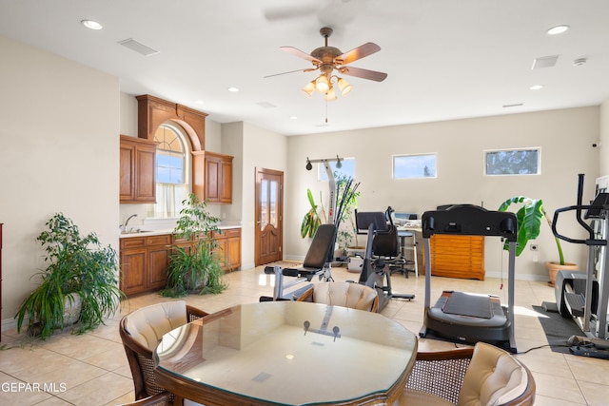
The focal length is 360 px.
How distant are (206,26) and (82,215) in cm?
277

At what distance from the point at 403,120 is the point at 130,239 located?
5461 millimetres

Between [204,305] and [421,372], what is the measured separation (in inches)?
144

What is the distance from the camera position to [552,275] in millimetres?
6203

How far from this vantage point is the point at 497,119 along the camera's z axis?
6914mm

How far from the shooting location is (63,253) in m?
3.88

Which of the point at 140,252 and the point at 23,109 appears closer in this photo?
the point at 23,109

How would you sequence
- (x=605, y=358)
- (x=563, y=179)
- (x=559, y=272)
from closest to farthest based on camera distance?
(x=605, y=358) < (x=559, y=272) < (x=563, y=179)

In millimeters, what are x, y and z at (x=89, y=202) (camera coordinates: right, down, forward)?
(-2708, -12, 4523)

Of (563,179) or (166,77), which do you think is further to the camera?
(563,179)

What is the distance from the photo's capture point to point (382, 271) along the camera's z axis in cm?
512

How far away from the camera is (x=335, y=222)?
4.64 meters

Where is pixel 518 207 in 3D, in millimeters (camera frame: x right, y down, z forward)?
(4034, 90, 6770)

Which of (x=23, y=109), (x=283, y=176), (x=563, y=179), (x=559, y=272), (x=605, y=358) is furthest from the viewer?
(x=283, y=176)

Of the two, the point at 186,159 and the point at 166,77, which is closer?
the point at 166,77

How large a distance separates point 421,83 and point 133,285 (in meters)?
5.00

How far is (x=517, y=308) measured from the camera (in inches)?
189

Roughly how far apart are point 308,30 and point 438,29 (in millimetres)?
1274

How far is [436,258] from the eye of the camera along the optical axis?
22.7ft

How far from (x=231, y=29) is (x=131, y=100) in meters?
3.01

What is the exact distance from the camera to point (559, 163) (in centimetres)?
646

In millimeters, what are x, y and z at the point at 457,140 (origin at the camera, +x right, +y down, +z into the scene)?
(3085, -1269, 7242)

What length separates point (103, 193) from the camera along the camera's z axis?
4684mm
